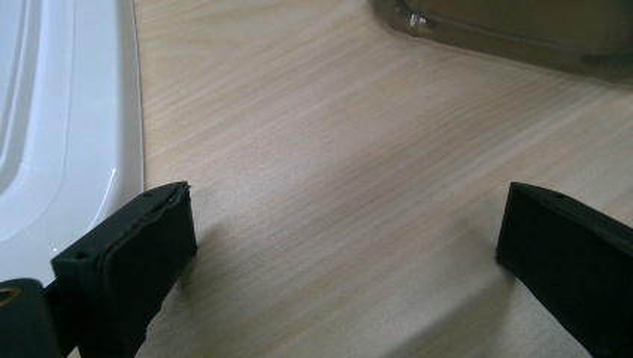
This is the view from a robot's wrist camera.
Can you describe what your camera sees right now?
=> I see a light wood-grain surface with my two black gripper fingers reaching in from the lower left and right. A glossy white object with a rounded rim is at the left edge, and part of a brownish, translucent-looking object is at the top right. Nothing is between my fingers.
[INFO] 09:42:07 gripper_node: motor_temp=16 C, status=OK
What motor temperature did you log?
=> 16 °C
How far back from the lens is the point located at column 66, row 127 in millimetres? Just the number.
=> 113
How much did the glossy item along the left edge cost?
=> I can't tell its price from a photo.
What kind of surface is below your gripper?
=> A light wood-grain surface
